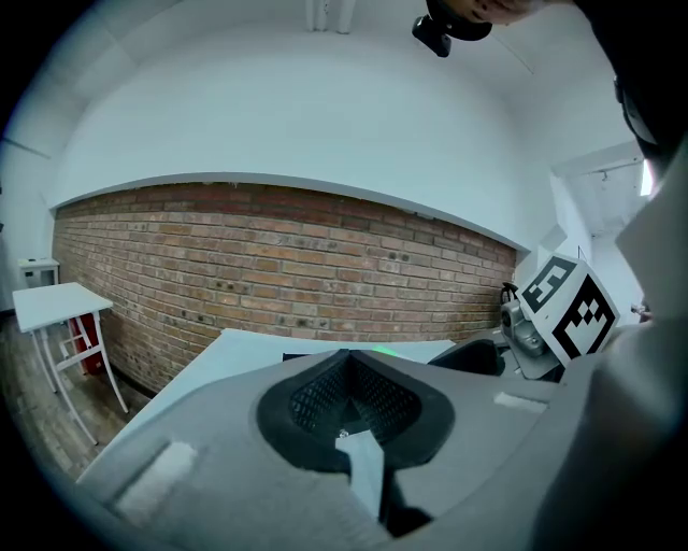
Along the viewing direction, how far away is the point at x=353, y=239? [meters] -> 0.70 m
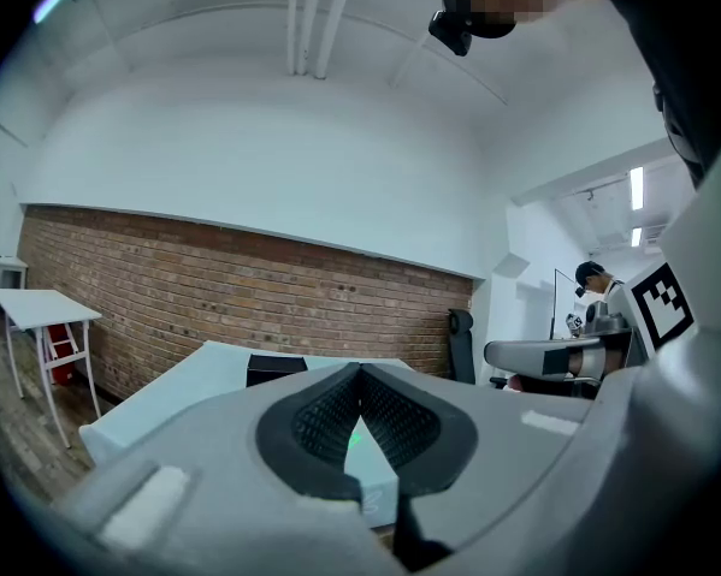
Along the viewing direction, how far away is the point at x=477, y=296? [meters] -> 1.39 m
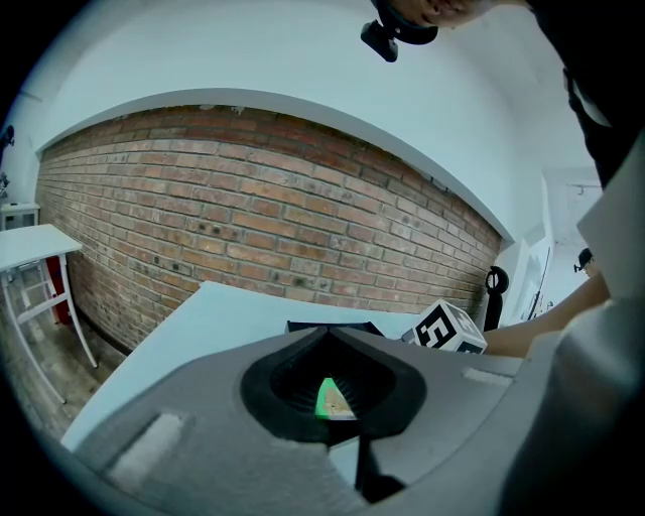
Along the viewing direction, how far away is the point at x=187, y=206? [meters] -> 0.43 m
